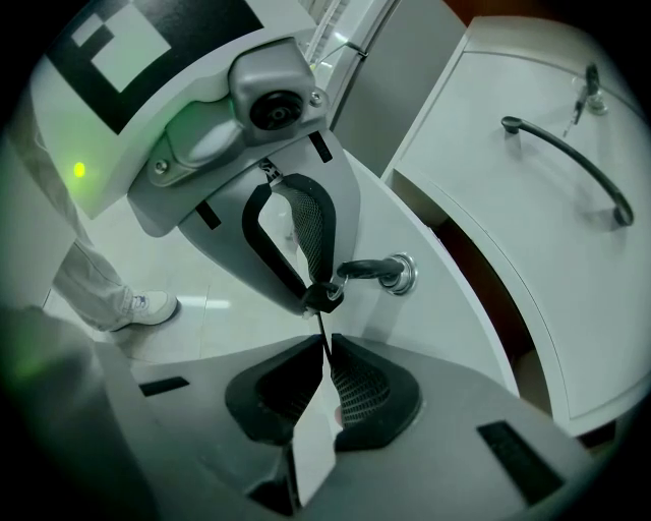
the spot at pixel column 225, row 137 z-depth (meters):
0.06
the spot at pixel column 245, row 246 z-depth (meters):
0.10
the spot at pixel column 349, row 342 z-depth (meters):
0.08
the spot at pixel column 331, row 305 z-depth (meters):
0.11
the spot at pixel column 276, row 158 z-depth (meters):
0.09
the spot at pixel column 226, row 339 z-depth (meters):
0.33
